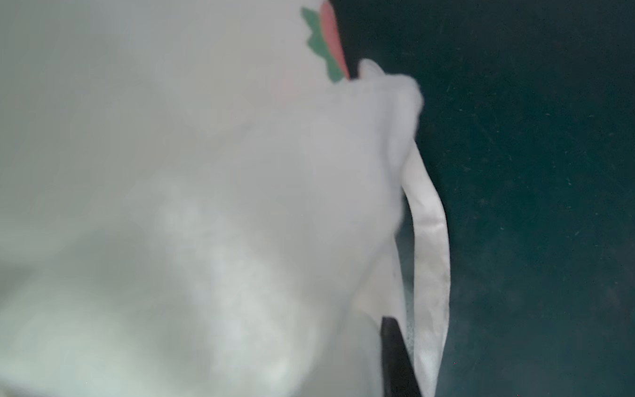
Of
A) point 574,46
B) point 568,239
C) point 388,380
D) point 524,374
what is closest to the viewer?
point 388,380

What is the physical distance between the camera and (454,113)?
0.686 feet

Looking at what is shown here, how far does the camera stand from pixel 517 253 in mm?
215

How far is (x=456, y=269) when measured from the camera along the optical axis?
0.228 meters

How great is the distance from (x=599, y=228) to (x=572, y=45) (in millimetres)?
121

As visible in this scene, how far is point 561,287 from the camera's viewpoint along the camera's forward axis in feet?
0.694

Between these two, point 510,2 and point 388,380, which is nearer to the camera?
point 388,380

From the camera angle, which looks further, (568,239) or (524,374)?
(524,374)

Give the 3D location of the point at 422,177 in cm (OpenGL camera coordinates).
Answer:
(7.7, 1.4, -21.9)

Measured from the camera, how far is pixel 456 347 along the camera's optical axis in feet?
0.780

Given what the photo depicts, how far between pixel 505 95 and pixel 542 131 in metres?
0.035

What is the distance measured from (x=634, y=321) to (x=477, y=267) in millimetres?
115

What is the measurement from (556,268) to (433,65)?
0.534 ft

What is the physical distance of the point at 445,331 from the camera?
23.4cm

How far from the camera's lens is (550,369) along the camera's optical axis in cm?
22.3

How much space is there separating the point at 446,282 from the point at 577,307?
0.313 ft

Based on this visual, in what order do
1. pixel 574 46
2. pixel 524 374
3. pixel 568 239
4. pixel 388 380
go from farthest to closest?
pixel 524 374, pixel 568 239, pixel 574 46, pixel 388 380

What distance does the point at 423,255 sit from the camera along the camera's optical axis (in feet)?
0.740

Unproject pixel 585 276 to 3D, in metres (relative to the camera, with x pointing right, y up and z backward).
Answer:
(0.192, -0.053, -0.206)

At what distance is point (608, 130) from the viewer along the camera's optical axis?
187 mm

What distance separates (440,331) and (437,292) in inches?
1.07

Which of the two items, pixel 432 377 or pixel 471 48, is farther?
pixel 432 377

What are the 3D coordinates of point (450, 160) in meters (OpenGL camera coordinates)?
(0.097, 0.026, -0.215)
